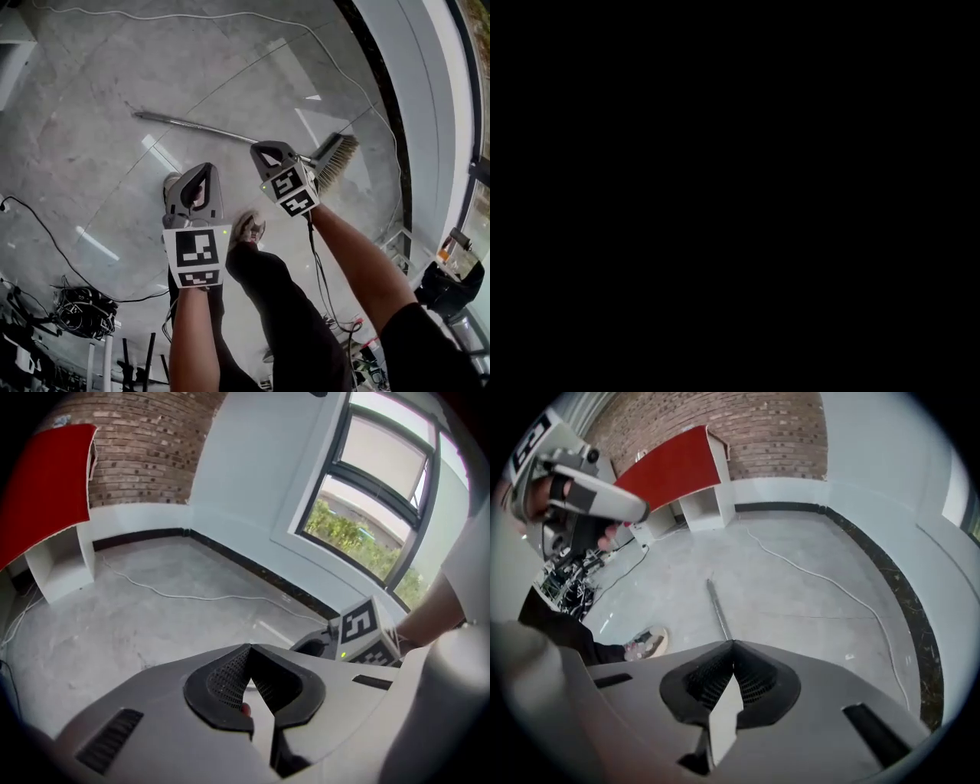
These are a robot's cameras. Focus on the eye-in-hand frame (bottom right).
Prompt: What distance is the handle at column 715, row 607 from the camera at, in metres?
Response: 0.369m.

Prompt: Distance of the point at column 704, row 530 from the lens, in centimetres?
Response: 89.2cm.

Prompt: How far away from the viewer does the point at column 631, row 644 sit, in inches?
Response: 9.9in.

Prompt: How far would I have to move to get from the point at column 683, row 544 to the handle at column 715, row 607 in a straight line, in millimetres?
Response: 610mm.

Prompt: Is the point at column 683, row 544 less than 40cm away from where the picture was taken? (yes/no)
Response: No.

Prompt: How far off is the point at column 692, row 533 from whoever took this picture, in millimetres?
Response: 889mm.

